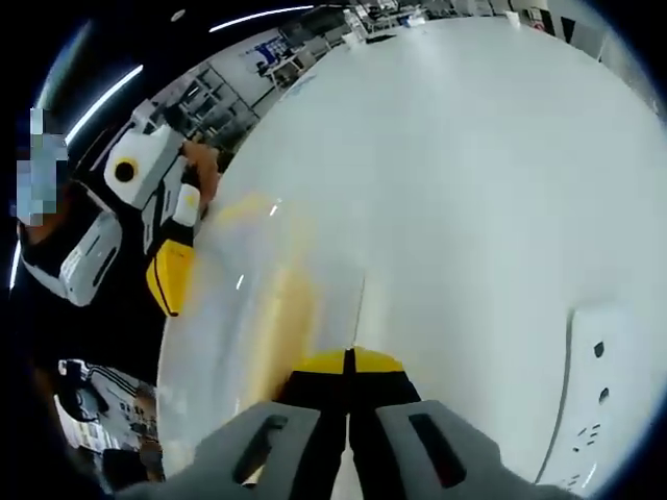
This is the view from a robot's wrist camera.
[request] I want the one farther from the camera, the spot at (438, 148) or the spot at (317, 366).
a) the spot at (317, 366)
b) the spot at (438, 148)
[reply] b
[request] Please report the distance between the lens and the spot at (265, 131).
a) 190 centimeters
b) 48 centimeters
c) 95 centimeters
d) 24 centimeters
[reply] b
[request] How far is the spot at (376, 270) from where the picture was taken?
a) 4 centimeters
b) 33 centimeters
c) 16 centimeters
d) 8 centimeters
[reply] c
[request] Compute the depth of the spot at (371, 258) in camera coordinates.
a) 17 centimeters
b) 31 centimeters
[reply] a
